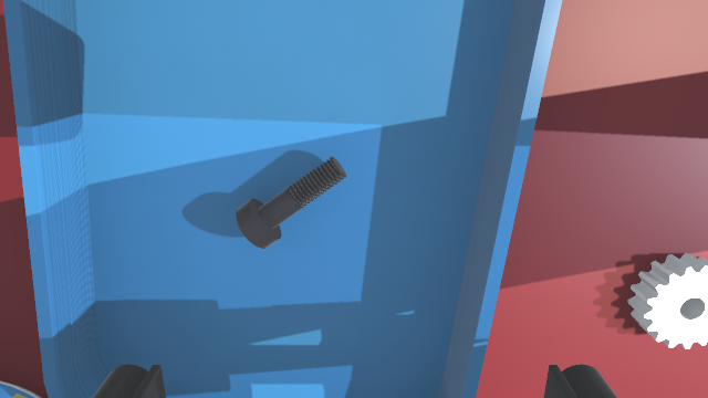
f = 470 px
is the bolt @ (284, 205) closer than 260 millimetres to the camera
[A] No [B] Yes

[B] Yes

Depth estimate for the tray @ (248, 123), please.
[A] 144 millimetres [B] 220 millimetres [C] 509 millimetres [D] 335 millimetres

[A] 144 millimetres

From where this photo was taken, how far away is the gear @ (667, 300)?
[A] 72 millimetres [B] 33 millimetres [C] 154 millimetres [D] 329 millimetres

[C] 154 millimetres

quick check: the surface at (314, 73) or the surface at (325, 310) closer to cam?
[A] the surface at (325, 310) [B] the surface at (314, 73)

[B] the surface at (314, 73)

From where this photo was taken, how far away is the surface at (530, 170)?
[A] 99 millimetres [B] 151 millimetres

[B] 151 millimetres

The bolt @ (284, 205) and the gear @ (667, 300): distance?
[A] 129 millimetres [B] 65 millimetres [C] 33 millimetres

[A] 129 millimetres

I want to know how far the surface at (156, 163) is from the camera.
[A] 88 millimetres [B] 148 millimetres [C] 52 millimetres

[B] 148 millimetres

